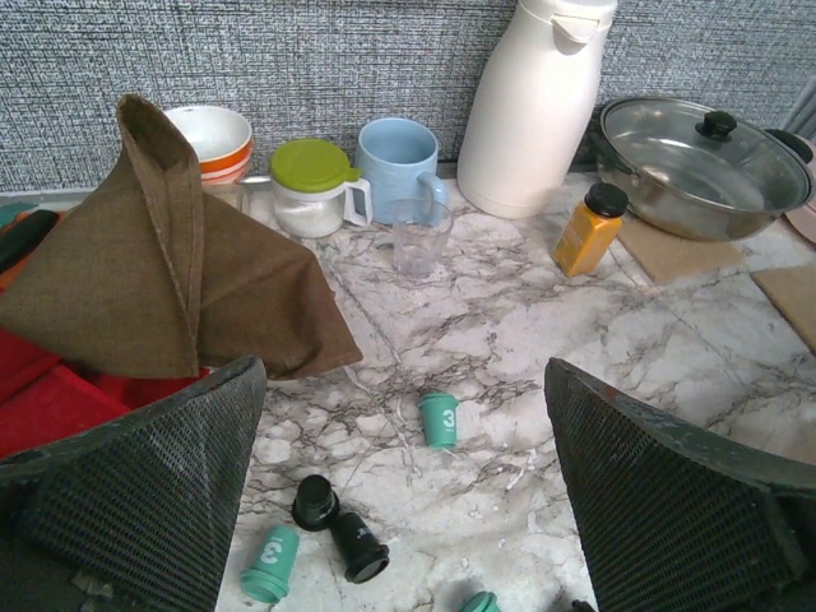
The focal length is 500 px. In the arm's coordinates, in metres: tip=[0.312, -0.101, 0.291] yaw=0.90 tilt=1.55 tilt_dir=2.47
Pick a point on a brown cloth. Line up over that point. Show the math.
Brown cloth: pixel (157, 281)
Spot straight below the gripper: (350, 558)
Offset right in the image ~ -0.180 m
Offset up in the image ~ 0.202 m
Image right, in the arm's axes = (cos(yaw), sin(yaw)) = (cos(0.90), sin(0.90)) = (0.622, 0.783)
Image up, in the arm's axes = (-sin(yaw), cos(yaw)) = (-0.783, 0.622)
Move = offset right * image right + offset up * image up = -0.180 * (0.622, 0.783) + 0.202 * (-0.783, 0.622) = (-0.270, -0.015) m
Target = tip + move = (0.312, -0.101) + (-0.270, -0.015) = (0.042, -0.116) m
Distance to move = sqrt((-0.270)**2 + (-0.015)**2) = 0.270 m
Lined up already (within 0.02 m)? 0.270 >= 0.02, so no
